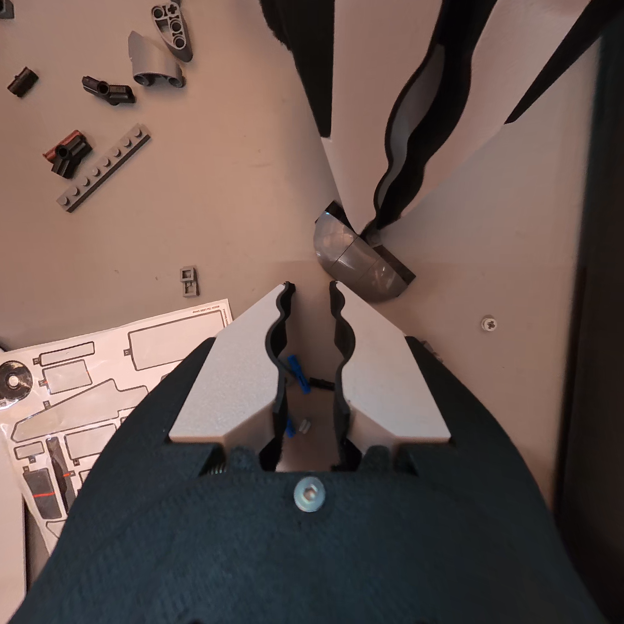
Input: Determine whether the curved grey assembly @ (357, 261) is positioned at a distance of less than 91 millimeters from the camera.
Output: No.
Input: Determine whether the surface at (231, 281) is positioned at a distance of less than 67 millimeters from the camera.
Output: No.
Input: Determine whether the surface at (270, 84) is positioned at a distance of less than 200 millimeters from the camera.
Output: Yes.
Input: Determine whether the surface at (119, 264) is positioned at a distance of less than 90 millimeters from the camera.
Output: No.
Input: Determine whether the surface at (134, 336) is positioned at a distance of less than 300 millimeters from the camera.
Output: Yes.
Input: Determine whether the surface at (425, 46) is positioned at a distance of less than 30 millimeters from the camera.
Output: No.
